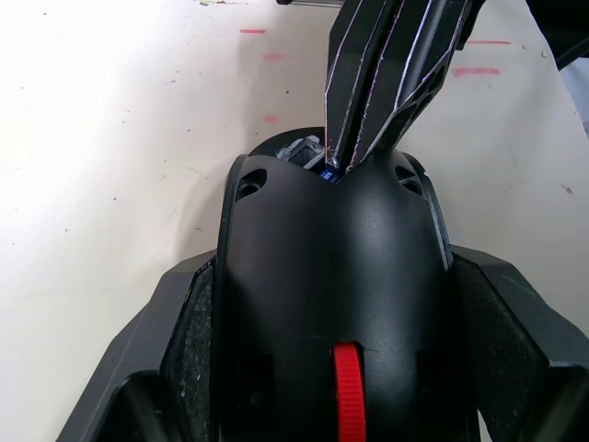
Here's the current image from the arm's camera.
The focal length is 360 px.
How far is the red scroll wheel at pixel <347, 404> located from the point at <132, 235>? No need to be exact.
The distance is about 8 centimeters.
What's the distance to the red scroll wheel at pixel <347, 404> from the camera position? No need to be exact.
Roughly 6 centimeters.
Guess how far the point at <544, 111> is from the lens. No need to be exact.
It's roughly 14 centimeters from the lens.
the depth at the point at <132, 235>? No need to be exact.
It's about 11 centimeters away.
The point at <425, 27> — depth? No need to be exact.
I'd estimate 9 centimeters.
Check: the point at <102, 216> nearer than 21 centimeters to camera? Reply YES or NO.
YES.
Compute the depth of the point at <287, 34> in camera coordinates. No need to be exact.
Somewhere near 16 centimeters.
